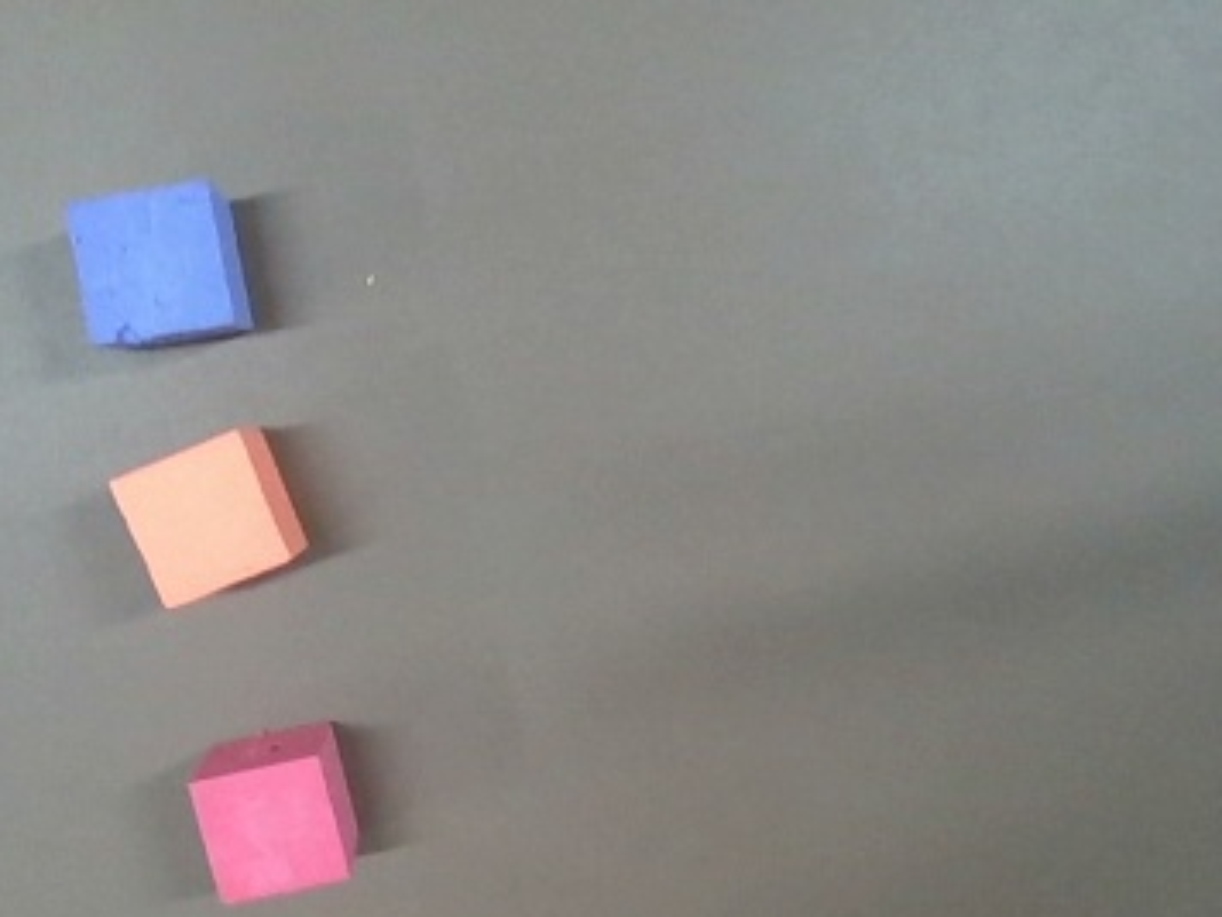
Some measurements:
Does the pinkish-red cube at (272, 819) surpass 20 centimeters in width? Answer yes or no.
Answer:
no
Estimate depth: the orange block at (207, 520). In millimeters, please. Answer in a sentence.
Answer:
Seen from the camera, the orange block at (207, 520) lies at a depth of 559 millimeters.
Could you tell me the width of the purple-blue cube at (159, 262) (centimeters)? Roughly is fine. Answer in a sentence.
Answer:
Side to side, the width of the purple-blue cube at (159, 262) is about 7 centimeters.
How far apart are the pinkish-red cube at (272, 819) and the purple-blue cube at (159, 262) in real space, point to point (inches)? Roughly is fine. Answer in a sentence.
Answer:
Taking depth into account, the pinkish-red cube at (272, 819) and the purple-blue cube at (159, 262) are 10 inches apart.
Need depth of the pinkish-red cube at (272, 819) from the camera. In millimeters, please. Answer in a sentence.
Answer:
The distance between the lens and the pinkish-red cube at (272, 819) is 590 millimeters.
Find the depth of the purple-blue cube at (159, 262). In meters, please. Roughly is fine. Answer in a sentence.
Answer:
The distance between the lens and the purple-blue cube at (159, 262) is 0.55 meters.
